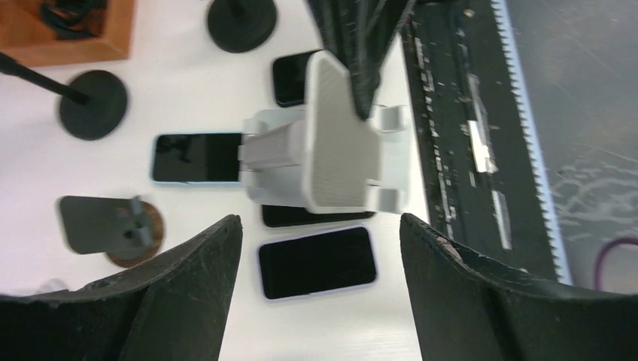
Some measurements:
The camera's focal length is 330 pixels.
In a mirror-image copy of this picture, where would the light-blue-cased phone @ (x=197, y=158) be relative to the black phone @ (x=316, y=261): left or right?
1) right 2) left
1)
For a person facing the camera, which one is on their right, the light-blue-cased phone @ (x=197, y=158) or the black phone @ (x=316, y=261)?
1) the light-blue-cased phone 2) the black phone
1)
